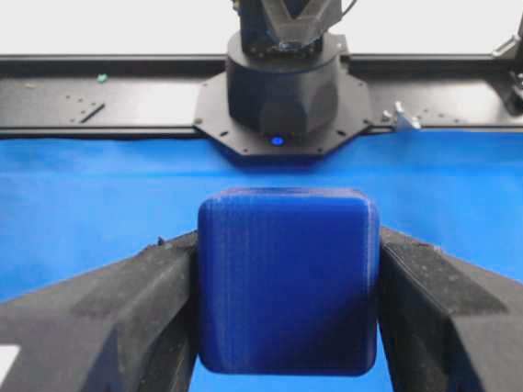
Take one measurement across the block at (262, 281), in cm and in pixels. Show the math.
Real size ≈ 4.2 cm
Edges: (198, 280), (376, 283)
Size in the image = √((376 - 198)² + (283 - 280)²) = 178 px
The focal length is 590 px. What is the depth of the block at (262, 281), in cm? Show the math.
Depth = focal length · real size / size in the image = 590 · 4.2 / 178 = 13.9 cm
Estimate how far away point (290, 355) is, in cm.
13.7
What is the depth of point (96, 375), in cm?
9.0
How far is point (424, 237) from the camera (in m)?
0.54
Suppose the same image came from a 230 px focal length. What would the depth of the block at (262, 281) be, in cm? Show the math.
Depth = focal length · real size / size in the image = 230 · 4.2 / 178 = 5.4 cm
